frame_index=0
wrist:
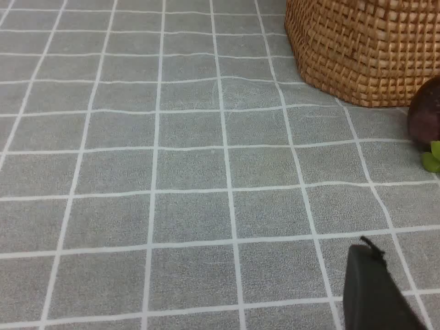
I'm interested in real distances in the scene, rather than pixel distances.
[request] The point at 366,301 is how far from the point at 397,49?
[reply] 24.8 cm.
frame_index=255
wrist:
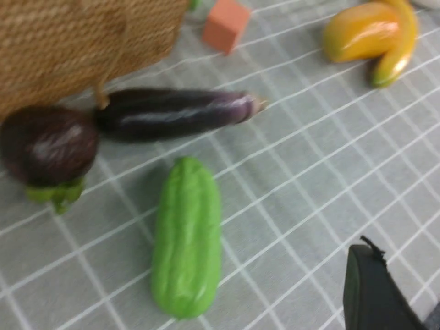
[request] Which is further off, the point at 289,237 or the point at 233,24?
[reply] The point at 233,24.
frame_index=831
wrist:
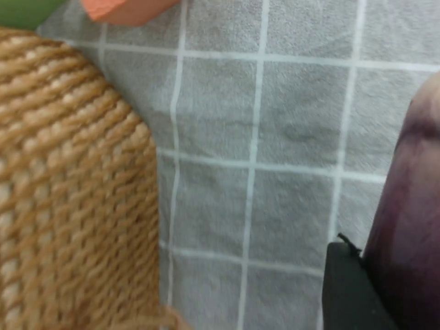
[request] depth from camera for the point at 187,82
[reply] 19.4 cm.
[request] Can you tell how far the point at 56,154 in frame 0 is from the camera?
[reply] 27.6 cm.
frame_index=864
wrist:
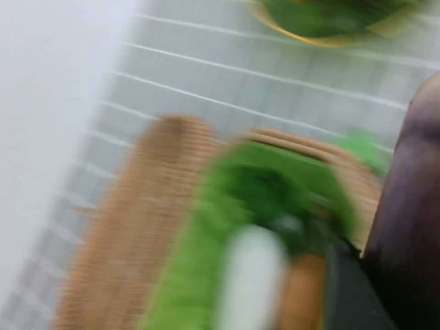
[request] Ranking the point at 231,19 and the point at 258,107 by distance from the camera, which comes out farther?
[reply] The point at 231,19.
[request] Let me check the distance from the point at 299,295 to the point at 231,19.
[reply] 40.1 cm.
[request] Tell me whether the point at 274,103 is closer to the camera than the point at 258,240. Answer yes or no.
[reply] No.
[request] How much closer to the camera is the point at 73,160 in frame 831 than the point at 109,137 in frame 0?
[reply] 12.9 cm.
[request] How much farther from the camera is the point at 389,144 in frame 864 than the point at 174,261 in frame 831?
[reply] 19.5 cm.
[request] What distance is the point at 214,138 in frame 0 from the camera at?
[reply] 29.3 cm.
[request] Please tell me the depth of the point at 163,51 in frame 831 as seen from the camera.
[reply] 19.7 cm.
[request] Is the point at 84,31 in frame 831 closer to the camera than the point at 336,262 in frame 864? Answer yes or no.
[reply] No.
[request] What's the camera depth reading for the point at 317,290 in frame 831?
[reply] 18.3 cm.
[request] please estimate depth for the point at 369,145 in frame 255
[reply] 44.7 cm.
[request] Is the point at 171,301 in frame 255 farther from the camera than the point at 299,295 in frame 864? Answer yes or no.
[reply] No.
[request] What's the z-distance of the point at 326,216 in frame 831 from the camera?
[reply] 17.7 cm.
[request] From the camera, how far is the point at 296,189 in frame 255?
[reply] 38.7 cm.
